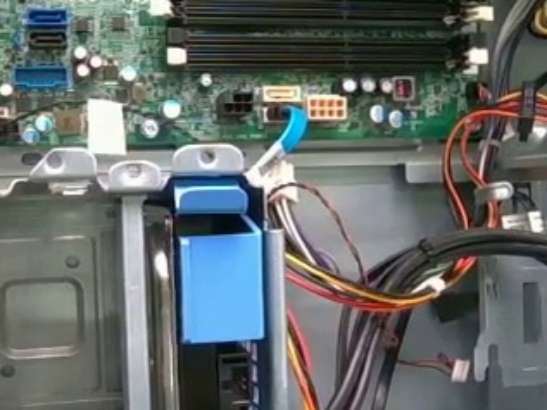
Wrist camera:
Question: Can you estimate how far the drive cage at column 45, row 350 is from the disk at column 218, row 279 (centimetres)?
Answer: 17.5 centimeters

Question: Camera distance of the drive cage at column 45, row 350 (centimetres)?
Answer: 30.7 centimeters

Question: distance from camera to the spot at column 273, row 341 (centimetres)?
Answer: 17.2 centimeters

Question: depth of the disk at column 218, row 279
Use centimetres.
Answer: 16.6 centimeters

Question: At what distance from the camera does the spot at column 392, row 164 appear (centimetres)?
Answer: 35.2 centimeters

